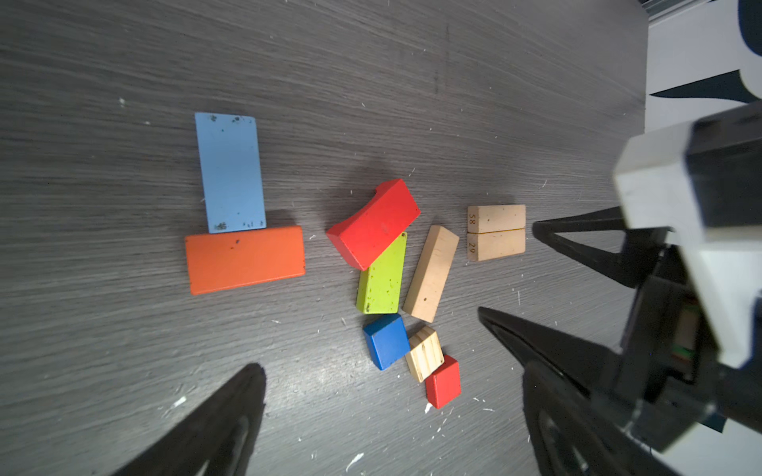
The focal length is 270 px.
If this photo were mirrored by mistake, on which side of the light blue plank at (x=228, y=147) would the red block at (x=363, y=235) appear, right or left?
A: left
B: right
A
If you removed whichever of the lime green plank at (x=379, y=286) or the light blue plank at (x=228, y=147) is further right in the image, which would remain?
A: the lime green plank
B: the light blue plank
B
